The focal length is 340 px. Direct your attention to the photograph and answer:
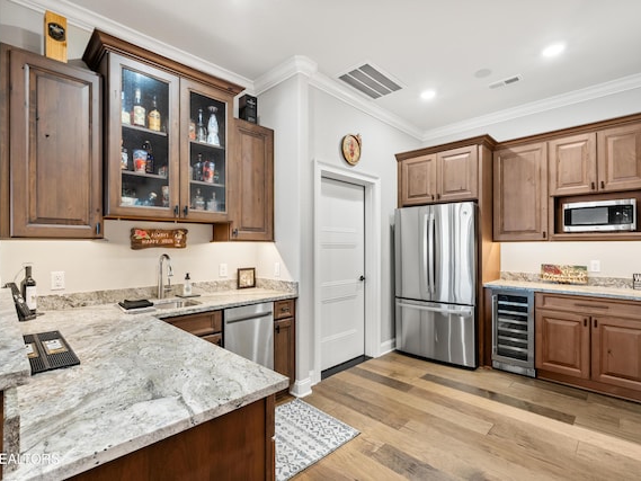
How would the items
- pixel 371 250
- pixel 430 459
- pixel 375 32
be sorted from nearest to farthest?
1. pixel 430 459
2. pixel 375 32
3. pixel 371 250

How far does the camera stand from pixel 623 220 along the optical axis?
10.5 feet

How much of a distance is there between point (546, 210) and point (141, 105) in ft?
12.8

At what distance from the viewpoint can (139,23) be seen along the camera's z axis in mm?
2503

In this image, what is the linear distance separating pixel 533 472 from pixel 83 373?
2420mm

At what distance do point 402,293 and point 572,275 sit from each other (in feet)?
5.78

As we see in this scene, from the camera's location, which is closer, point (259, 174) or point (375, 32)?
point (375, 32)

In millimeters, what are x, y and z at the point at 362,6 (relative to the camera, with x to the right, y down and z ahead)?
(291, -1637, 2372)

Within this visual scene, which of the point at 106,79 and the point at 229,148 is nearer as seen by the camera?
the point at 106,79

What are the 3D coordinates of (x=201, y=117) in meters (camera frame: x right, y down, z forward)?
(-0.98, -1.01, 2.77)

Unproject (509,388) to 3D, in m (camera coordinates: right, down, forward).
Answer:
(1.76, 1.37, 3.17)

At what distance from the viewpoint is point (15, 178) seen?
193 centimetres

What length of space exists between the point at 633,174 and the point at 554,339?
1.69 m

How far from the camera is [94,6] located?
2308 millimetres

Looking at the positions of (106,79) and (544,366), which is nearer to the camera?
(106,79)

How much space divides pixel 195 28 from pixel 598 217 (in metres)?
3.99

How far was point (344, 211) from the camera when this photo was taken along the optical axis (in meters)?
3.87

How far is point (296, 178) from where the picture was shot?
3.09 meters

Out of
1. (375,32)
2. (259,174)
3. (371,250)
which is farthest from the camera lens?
(371,250)

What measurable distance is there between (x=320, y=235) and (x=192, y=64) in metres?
1.93

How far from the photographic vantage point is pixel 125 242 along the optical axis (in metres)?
2.63

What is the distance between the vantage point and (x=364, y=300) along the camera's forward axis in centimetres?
410

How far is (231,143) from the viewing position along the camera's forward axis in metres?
2.93
